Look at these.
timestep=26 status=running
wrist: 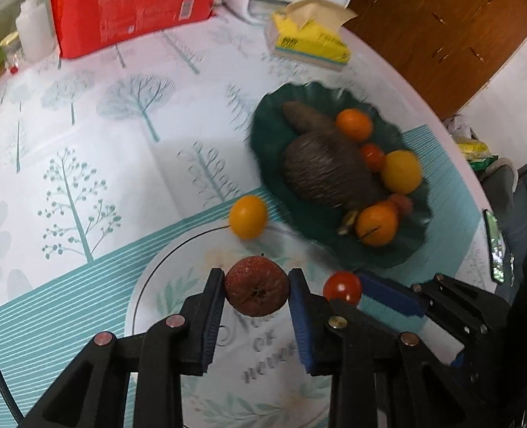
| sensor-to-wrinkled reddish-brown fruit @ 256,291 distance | 10.7 centimeters |
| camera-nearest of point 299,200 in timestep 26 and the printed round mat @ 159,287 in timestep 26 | the printed round mat @ 159,287 in timestep 26 |
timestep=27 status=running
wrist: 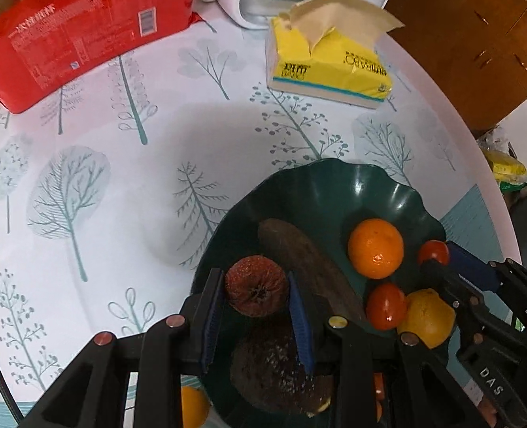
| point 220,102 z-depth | 21.5 centimeters |
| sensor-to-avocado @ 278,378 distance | 10.2 centimeters |
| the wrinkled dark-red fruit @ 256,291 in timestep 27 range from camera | 10.6 centimeters |
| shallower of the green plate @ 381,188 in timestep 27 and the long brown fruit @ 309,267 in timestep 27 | the long brown fruit |
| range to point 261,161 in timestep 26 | 20.9 centimeters |
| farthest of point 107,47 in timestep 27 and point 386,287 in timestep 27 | point 107,47 in timestep 27 |
